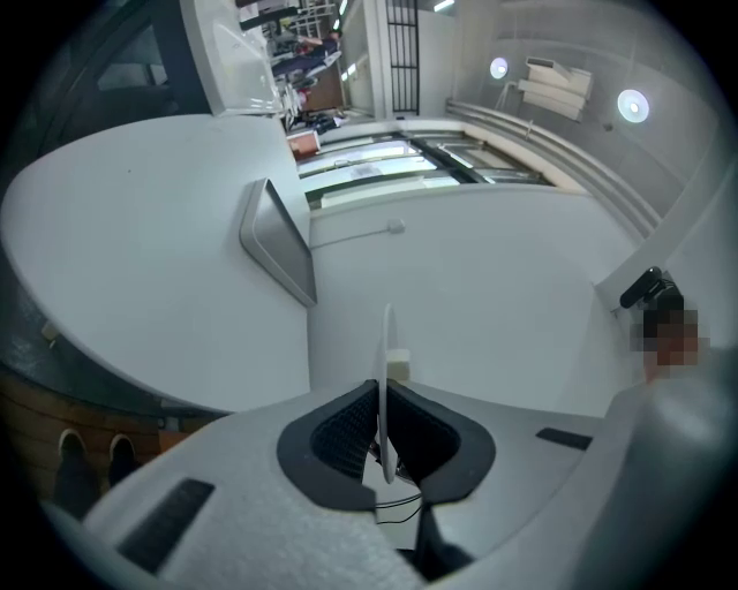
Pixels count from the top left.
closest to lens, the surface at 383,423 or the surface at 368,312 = the surface at 383,423
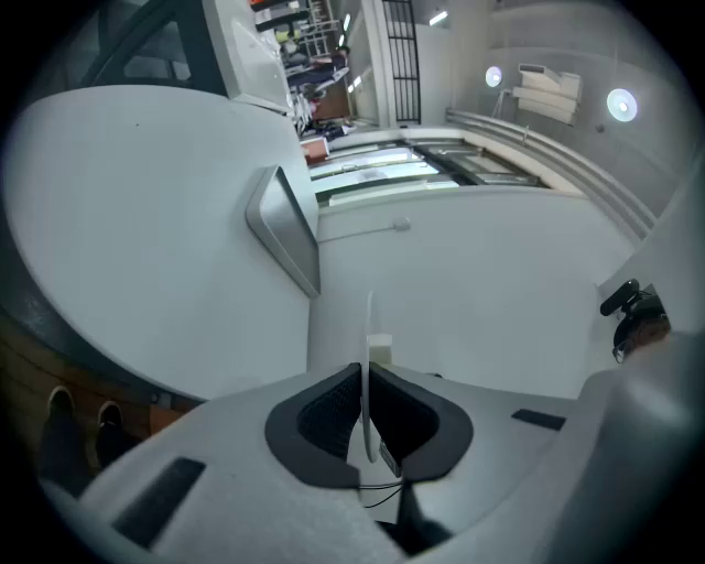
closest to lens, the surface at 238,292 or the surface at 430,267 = the surface at 238,292
